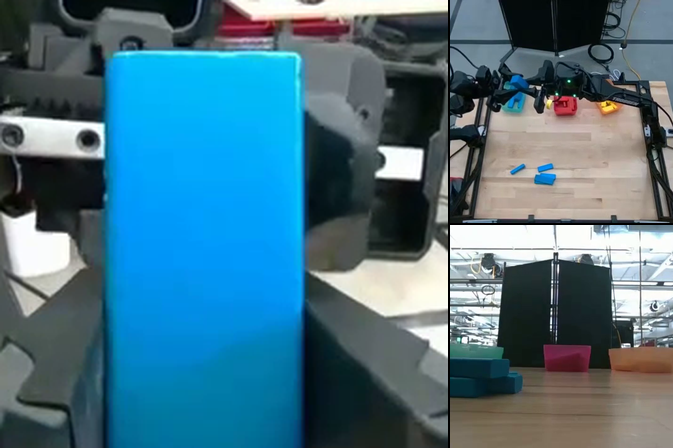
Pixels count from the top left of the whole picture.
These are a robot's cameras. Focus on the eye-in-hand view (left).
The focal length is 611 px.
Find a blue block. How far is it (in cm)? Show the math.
Location: (203, 253)
Endpoints: (102, 257), (304, 257)
Span in the image = 304 - 102 = 202 px
True span ≈ 2.9 cm
Depth = focal length × true span / span in the image = 611 × 2.9 / 202 = 8.8 cm
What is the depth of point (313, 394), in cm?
8.9
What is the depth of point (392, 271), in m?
2.276
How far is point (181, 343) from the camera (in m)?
0.088
